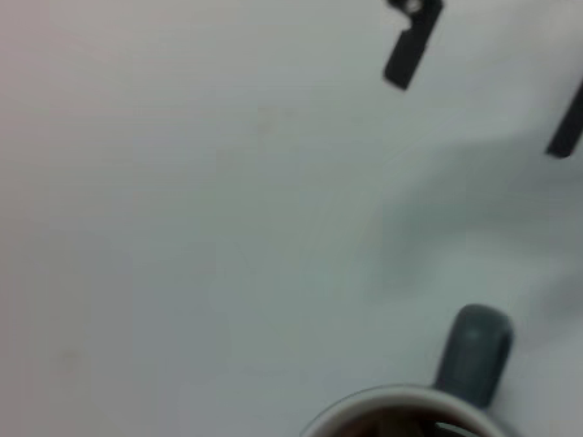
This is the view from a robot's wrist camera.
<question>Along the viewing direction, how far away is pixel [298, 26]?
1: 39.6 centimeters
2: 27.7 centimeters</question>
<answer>1: 39.6 centimeters</answer>
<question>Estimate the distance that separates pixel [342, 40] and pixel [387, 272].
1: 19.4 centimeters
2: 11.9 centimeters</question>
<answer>2: 11.9 centimeters</answer>
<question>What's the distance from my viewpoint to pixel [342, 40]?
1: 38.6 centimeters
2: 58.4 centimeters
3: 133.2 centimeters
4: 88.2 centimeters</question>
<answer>1: 38.6 centimeters</answer>
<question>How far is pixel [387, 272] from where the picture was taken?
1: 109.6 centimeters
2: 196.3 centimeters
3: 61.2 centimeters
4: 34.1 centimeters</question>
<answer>4: 34.1 centimeters</answer>
